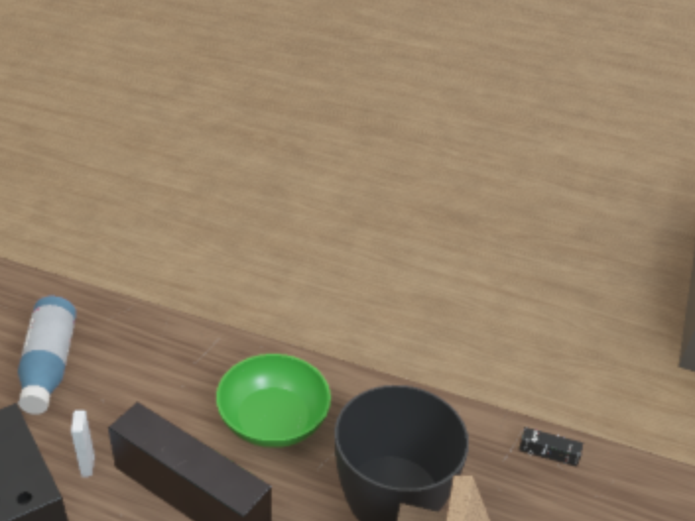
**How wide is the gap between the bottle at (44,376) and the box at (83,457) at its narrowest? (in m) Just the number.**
0.066

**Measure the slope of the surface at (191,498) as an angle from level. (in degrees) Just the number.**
90

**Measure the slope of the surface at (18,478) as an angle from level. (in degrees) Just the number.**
0

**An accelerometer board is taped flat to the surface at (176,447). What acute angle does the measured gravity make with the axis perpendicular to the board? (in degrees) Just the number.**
0

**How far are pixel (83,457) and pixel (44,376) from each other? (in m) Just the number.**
0.115

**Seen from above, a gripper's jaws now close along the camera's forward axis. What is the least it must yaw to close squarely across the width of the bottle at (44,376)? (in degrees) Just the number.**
86

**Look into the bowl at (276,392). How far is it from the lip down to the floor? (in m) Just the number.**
0.031

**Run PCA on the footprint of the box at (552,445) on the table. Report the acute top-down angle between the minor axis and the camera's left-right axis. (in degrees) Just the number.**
76

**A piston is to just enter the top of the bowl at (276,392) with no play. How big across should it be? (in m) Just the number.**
0.114

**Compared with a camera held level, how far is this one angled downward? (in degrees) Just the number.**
41

